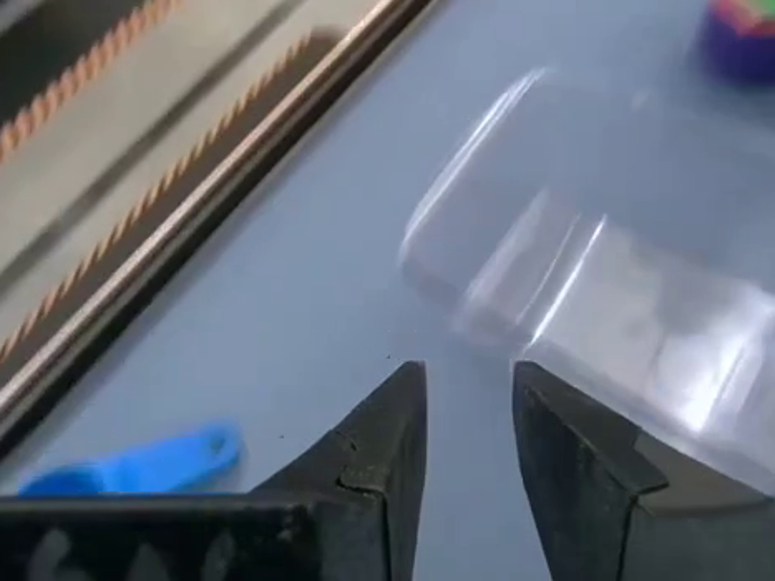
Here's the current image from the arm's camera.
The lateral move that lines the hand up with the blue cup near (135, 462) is 18.1 cm to the left.
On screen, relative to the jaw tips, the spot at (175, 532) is lower.
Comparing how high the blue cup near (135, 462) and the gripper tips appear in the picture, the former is lower.
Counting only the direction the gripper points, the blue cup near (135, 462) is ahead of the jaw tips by 16.6 cm.
